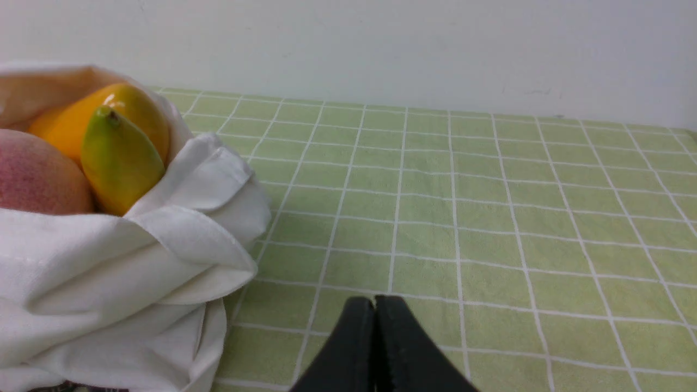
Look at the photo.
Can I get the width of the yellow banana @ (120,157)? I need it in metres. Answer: 0.04m
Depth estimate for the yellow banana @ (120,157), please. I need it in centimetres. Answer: 23cm
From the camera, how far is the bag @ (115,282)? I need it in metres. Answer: 0.21m
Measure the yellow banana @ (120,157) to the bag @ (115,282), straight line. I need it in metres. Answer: 0.06m
